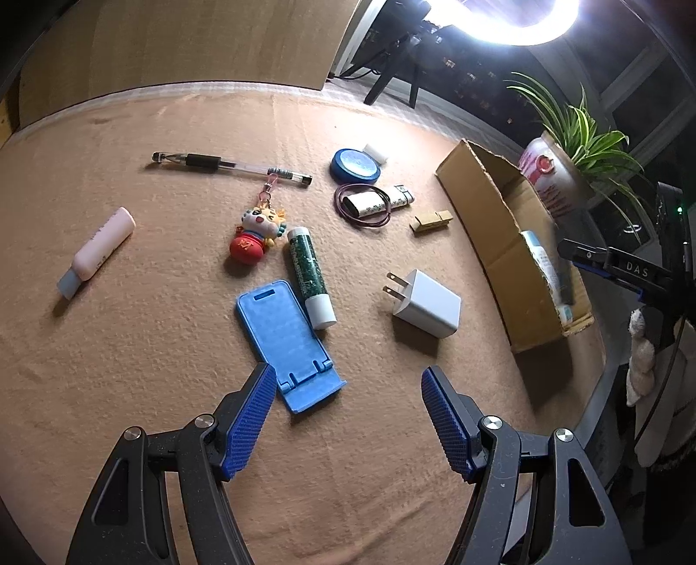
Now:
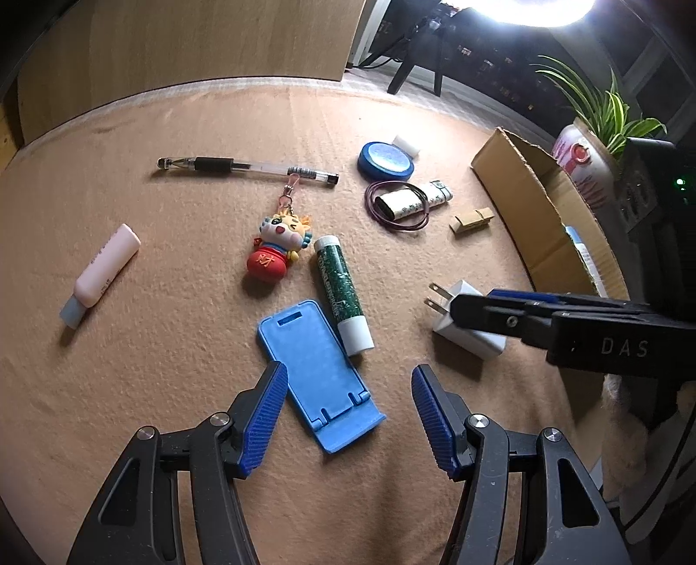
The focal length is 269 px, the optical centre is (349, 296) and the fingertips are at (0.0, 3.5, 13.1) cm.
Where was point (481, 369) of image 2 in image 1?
[437, 347]
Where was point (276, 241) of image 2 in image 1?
[255, 229]
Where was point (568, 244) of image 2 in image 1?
[521, 244]
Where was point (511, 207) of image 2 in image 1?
[470, 210]
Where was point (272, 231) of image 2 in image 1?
[252, 221]
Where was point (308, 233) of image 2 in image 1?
[283, 224]
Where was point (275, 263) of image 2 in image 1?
[253, 247]
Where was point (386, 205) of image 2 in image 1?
[353, 204]
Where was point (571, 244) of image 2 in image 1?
[524, 245]
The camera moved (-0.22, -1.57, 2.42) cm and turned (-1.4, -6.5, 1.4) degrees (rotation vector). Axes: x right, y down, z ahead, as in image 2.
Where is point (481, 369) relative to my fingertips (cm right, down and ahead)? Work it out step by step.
In image 1: (437, 347)
Lens distortion: too large to triangulate
Depth by eye ≈ 16.8 cm
Right of the camera ≈ 9.3 cm
Down from the camera ≈ 5.1 cm
Offset = (right, down, depth) − fingertips = (9.3, 5.1, 16.8) − (0.0, 3.5, 13.1) = (9.3, 1.6, 3.7) cm
Would the fingertips close on that exact spot? no
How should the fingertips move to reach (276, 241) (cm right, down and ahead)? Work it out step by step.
In image 1: (255, 229)
Lens distortion: too large to triangulate
Depth by eye ≈ 14.4 cm
Right of the camera ≈ -4.1 cm
Down from the camera ≈ -3.1 cm
Offset = (right, down, depth) − fingertips = (-4.1, -3.1, 14.4) − (0.0, 3.5, 13.1) = (-4.1, -6.6, 1.3) cm
Would the fingertips close on that exact spot? no
